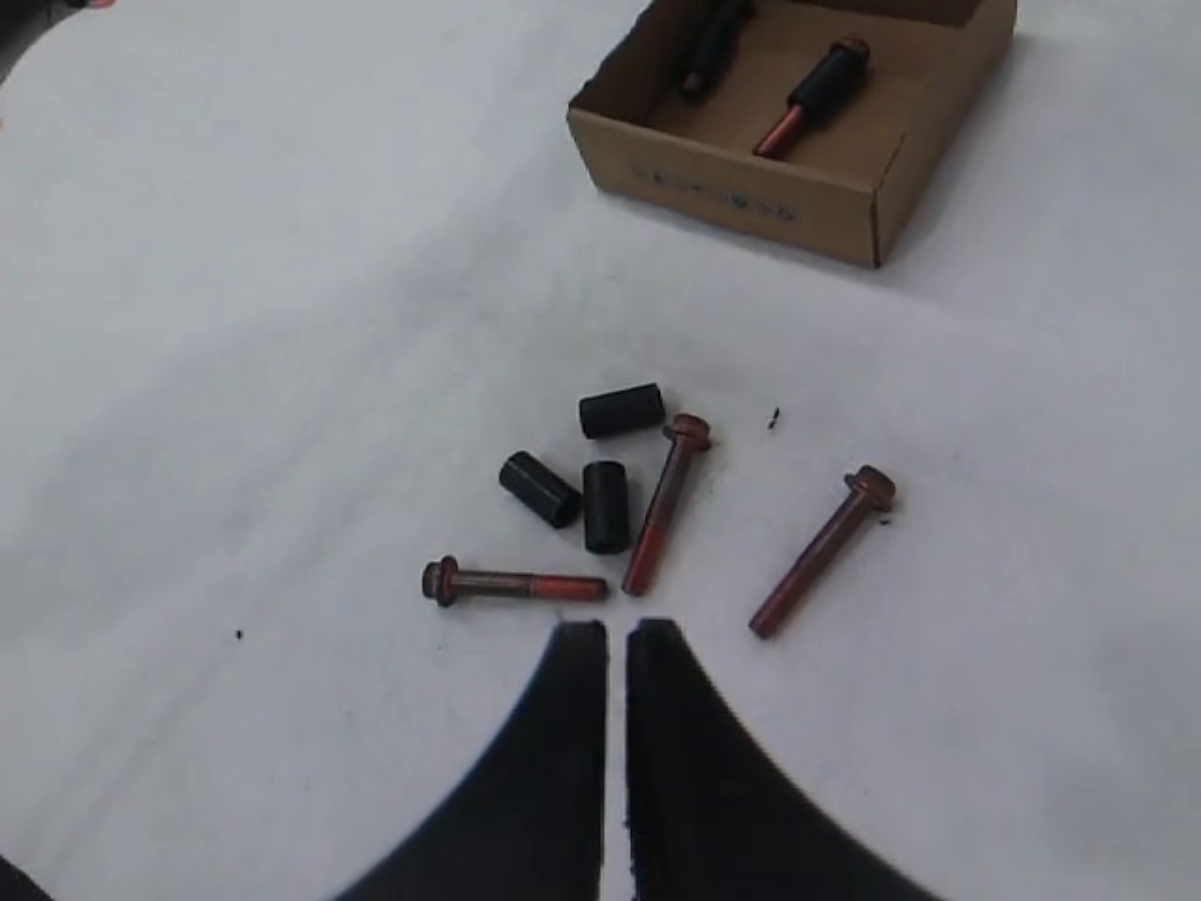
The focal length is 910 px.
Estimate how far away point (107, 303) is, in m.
0.51
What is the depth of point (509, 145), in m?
0.48
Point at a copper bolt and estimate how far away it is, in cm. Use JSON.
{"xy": [447, 582], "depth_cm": 36.5}
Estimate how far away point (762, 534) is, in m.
0.35
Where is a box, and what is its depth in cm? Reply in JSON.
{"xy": [839, 198], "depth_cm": 36.3}
